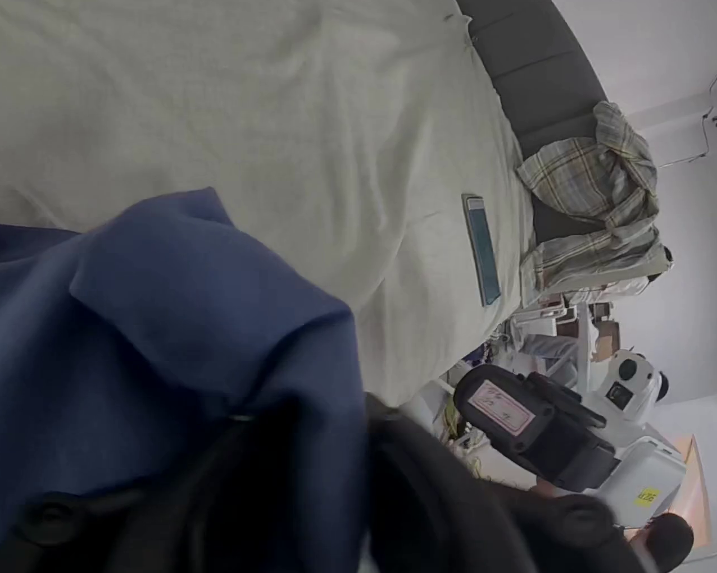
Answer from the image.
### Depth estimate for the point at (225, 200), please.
16 centimeters

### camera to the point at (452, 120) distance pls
43 centimeters

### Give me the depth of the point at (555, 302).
224 centimeters

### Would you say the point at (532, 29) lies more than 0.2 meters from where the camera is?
yes

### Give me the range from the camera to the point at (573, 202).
56 centimeters

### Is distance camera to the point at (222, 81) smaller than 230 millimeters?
yes

